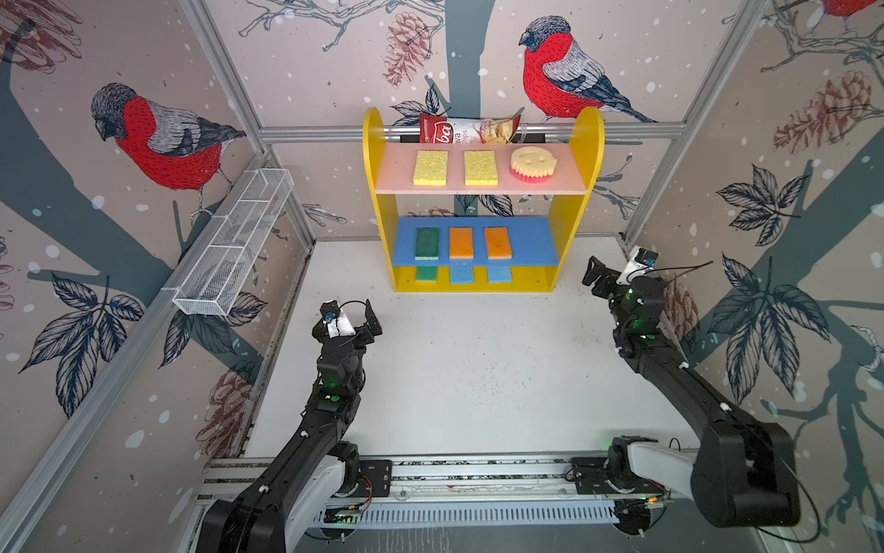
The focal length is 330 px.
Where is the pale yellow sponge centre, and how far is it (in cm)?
(461, 238), 101.5 cm
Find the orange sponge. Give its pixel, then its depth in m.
(498, 245), 0.998 m
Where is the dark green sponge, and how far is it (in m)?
(427, 239), 1.005 m
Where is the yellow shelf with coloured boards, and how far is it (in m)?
(455, 232), 1.025 m
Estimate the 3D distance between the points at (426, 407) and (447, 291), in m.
0.361
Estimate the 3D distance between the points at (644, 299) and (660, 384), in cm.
14.7
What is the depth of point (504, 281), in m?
1.085
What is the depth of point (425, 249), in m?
0.986
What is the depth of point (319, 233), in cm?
125.9
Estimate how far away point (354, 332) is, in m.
0.720
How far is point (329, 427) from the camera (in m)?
0.567
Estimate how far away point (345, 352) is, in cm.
61.3
